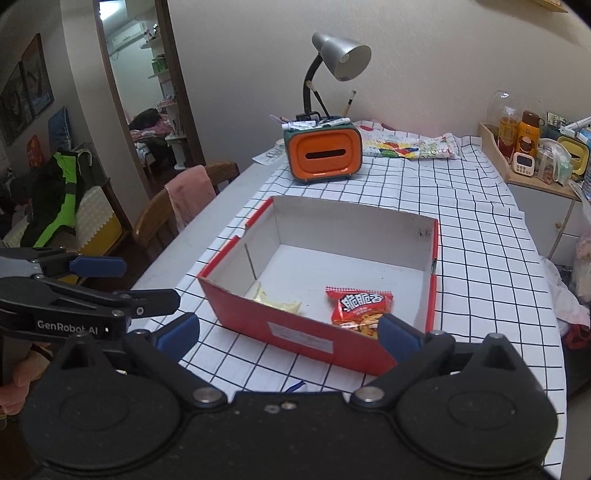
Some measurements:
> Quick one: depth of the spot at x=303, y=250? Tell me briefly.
The estimated depth of the spot at x=303, y=250 from the camera is 0.51 m.
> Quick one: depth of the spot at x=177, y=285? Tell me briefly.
The estimated depth of the spot at x=177, y=285 from the camera is 0.49 m.
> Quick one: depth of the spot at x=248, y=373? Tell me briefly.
The estimated depth of the spot at x=248, y=373 from the camera is 0.34 m.
